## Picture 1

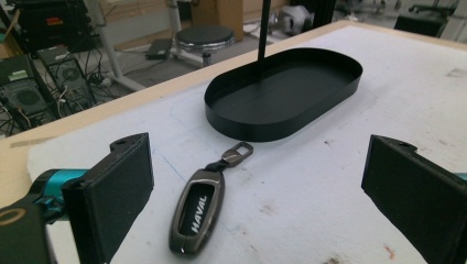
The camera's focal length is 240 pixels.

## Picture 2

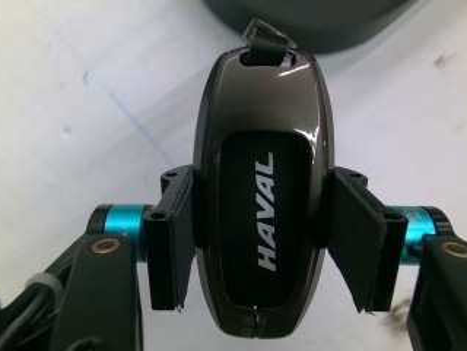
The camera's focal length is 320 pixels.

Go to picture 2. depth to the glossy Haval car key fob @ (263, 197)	81 millimeters
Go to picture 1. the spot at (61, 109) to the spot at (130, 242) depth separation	1104 millimeters
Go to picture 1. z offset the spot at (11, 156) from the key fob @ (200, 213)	103 millimeters
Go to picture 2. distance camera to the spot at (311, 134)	77 millimeters
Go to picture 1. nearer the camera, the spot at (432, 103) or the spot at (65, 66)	The spot at (432, 103)
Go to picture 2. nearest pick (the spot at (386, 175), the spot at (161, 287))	The spot at (161, 287)
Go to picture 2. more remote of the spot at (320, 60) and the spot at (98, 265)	The spot at (320, 60)
